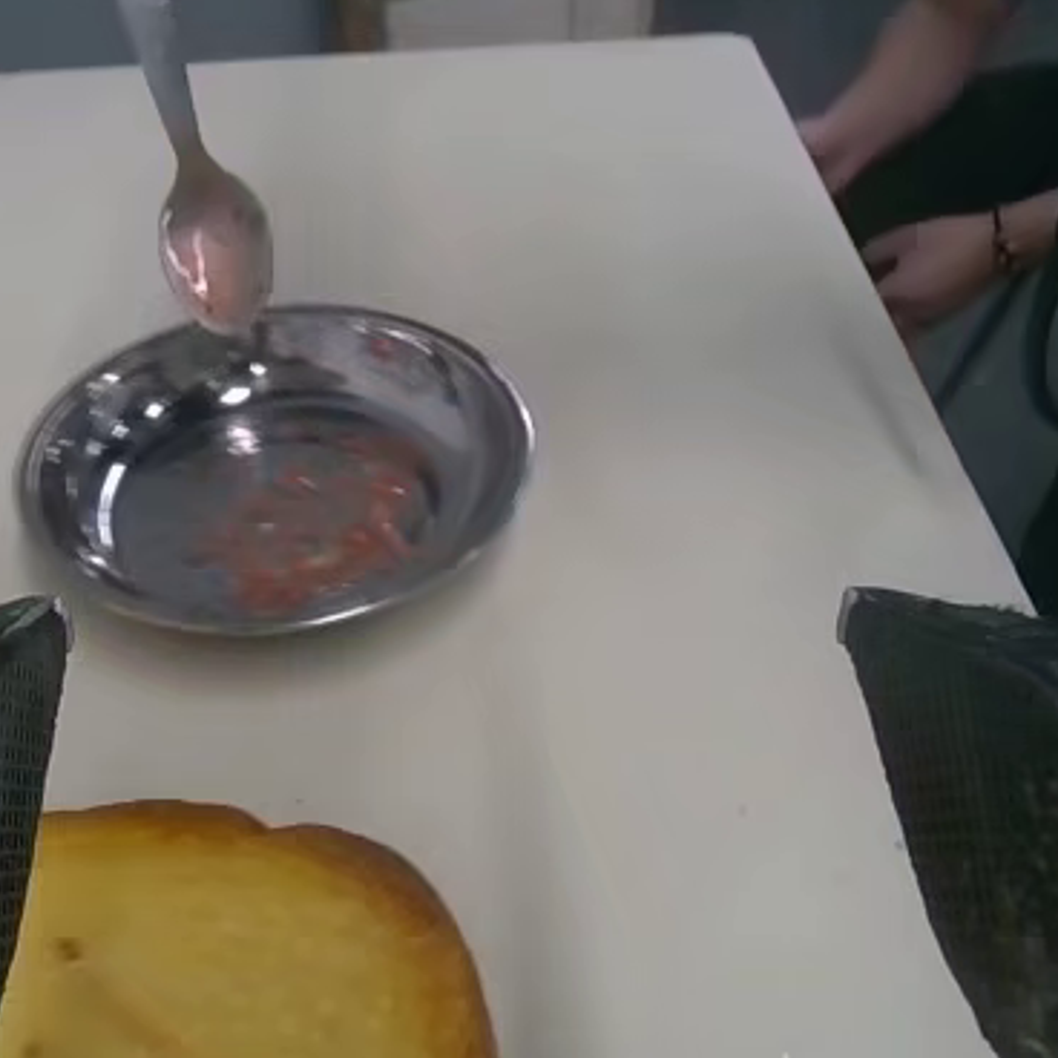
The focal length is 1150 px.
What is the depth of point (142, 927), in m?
0.21
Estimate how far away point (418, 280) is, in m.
0.41
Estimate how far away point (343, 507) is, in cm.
32.0
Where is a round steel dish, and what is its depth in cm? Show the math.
Location: (286, 481)
Edges: (31, 522), (526, 420)
Span in the image = √((526 - 31)² + (522 - 420)²) = 505 px
Real span ≈ 13.4 cm
Depth = focal length × real span / span in the image = 1150 × 13.4 / 505 = 30.5 cm
